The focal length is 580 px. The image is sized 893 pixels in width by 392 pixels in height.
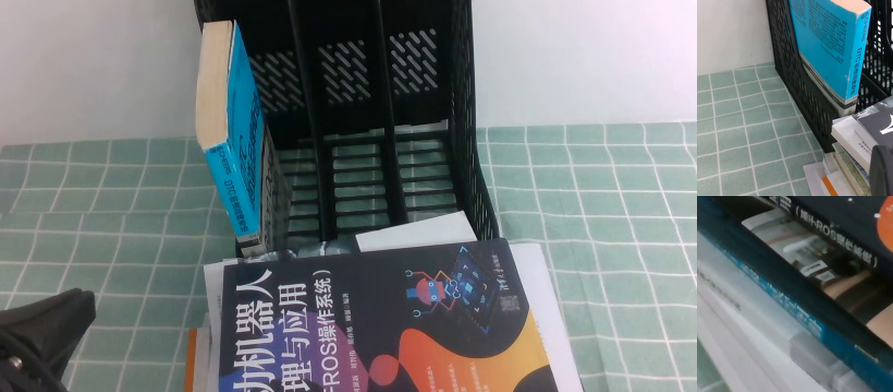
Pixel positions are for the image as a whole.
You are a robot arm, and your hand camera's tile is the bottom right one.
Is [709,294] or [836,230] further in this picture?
[709,294]

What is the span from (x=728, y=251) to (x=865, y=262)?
88 millimetres

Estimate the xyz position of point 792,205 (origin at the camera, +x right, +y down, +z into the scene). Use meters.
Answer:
(-0.001, -0.048, 0.316)

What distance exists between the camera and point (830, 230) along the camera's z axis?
0.975 feet

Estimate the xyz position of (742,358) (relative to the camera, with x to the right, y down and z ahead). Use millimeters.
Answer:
(-32, 39, 355)

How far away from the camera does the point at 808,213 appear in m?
0.31

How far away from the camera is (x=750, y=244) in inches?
13.06

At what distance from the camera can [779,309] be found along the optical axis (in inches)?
13.36

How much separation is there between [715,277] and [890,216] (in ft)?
0.42

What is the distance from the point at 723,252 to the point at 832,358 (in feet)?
0.31

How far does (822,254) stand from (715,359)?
10.1 cm

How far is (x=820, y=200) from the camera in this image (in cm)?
30.9

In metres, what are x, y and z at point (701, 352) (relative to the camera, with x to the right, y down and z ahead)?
(-0.065, 0.040, 0.407)

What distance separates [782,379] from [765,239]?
0.08 meters

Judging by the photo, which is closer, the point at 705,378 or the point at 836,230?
the point at 836,230

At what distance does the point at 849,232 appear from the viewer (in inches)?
11.36

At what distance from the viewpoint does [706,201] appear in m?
0.36

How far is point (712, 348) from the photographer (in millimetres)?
367

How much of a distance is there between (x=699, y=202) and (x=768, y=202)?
1.75 inches

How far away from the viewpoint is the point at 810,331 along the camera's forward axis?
0.30m
